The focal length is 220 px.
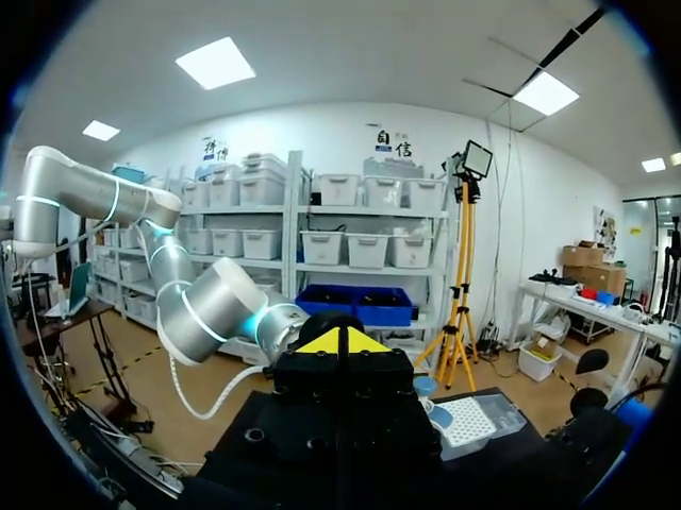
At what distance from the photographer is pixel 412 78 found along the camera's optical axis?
1.531 metres

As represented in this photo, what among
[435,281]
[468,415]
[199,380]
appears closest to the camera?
[468,415]

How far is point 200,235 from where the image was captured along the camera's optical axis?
1.697 metres

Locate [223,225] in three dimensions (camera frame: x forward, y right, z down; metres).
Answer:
(2.084, -1.257, -0.239)

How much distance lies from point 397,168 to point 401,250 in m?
0.954

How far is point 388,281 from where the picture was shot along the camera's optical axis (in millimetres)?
2106

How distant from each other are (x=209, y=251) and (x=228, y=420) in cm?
141.5

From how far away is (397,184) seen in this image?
5.097 feet

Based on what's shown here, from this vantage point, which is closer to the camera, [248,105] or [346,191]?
[346,191]

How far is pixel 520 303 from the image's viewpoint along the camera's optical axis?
1.811 metres

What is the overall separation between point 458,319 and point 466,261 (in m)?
0.534

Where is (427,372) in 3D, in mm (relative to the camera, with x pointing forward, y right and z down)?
(1614, 699, 1056)

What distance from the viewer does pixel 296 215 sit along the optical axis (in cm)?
158.0

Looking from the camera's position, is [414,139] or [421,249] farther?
[414,139]

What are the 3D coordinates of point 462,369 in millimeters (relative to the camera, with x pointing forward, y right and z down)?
(1678, 1100, 1134)

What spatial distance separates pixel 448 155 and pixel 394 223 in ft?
3.229

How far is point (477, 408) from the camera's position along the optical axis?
32.2cm

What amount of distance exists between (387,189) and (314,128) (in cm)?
115.0

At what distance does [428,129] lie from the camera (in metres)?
2.006

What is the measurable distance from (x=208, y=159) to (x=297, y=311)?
8.688 feet

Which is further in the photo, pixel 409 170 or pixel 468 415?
pixel 409 170

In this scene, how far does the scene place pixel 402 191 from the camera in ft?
5.149

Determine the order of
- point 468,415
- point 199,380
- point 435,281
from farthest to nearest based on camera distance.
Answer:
point 435,281 > point 199,380 > point 468,415
